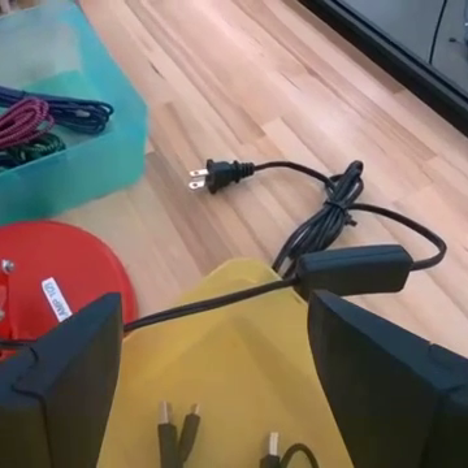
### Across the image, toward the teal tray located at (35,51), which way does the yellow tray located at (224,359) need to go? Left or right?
Left.

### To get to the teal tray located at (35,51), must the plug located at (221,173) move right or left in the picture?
Left.

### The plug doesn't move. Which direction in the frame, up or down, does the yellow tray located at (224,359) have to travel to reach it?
Up.

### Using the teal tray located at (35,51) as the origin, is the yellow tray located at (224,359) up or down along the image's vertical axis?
Down.

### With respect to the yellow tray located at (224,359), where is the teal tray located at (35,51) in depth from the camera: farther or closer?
Farther.

